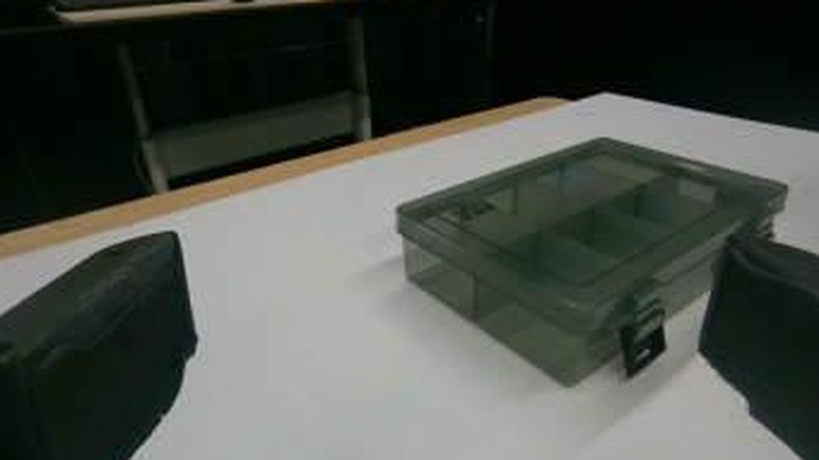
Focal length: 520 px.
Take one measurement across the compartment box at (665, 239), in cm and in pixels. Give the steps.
Physical span: about 20.4 cm
Opposite edges: (453, 309), (783, 201)
Span in pixels = sqrt((783 - 453)^2 + (309 - 201)^2) = 347 px
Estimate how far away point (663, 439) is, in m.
0.211
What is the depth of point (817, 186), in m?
0.424
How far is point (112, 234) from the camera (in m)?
0.388
